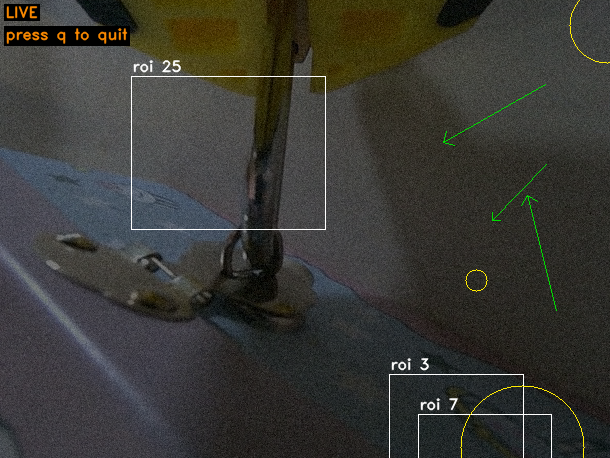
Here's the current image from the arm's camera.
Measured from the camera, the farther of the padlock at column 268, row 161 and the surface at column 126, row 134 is the surface at column 126, row 134.
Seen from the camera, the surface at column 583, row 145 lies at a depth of seventy-six millimetres.
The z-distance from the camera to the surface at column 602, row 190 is seventy-four millimetres.
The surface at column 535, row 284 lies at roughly seventy-eight millimetres from the camera.
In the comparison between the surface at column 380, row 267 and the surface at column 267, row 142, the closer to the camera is the surface at column 267, row 142.
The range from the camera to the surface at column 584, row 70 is seventy-seven millimetres.
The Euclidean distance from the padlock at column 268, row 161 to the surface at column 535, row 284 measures fifty-six millimetres.
